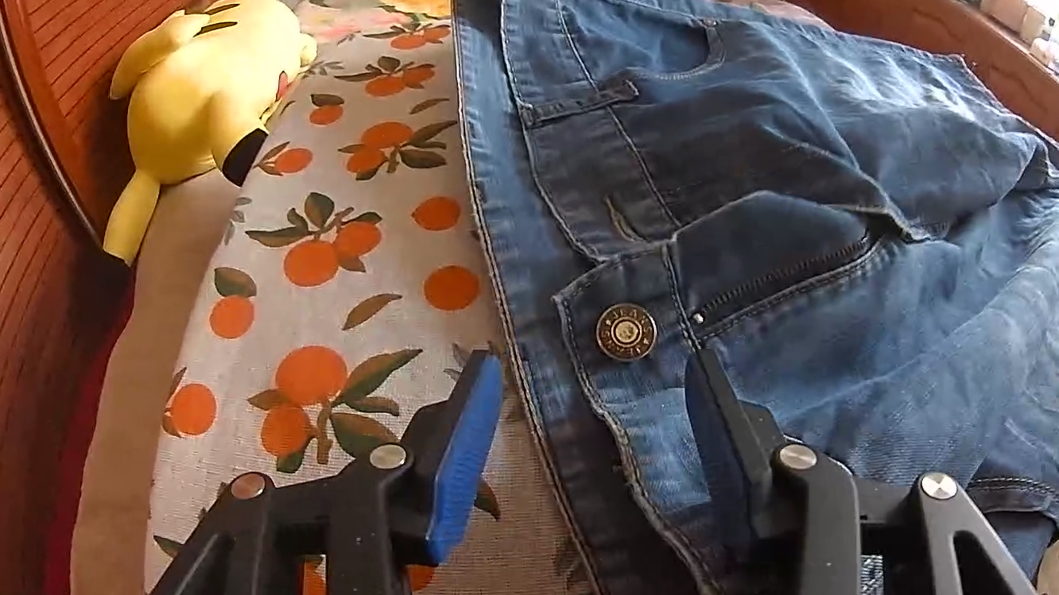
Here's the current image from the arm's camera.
To crop this photo so the yellow plush toy at x=208, y=84 is cut out but the brass button at x=626, y=332 stays in, which side should be trimmed: left or right? left
Is `depth(the yellow plush toy at x=208, y=84) - depth(the brass button at x=626, y=332)` positive or negative? positive
In a mirror-image copy of this picture, where would the yellow plush toy at x=208, y=84 be relative to the brass button at x=626, y=332: right or left? right
A time-of-flight sensor at the camera times light round trips. Which gives the shorter round trip: the brass button at x=626, y=332 or the yellow plush toy at x=208, y=84? the brass button
